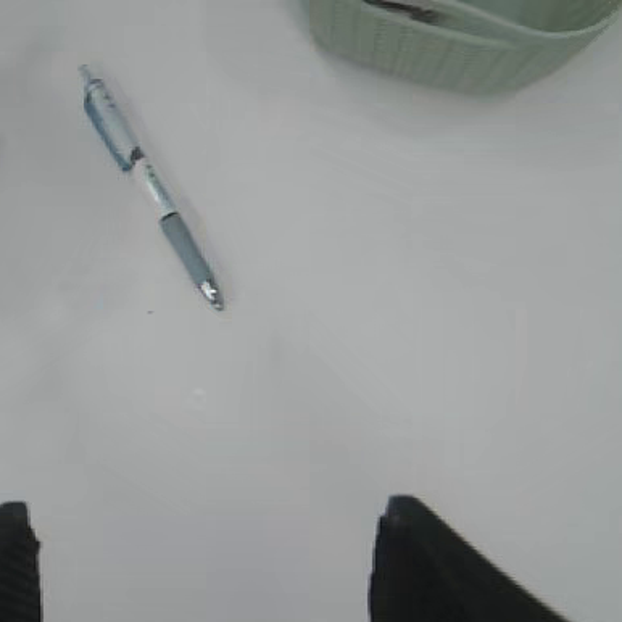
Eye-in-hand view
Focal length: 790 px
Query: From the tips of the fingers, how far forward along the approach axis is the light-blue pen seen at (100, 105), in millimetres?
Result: 340
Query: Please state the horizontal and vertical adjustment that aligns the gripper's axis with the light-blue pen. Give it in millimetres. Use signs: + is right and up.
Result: [-47, +20]
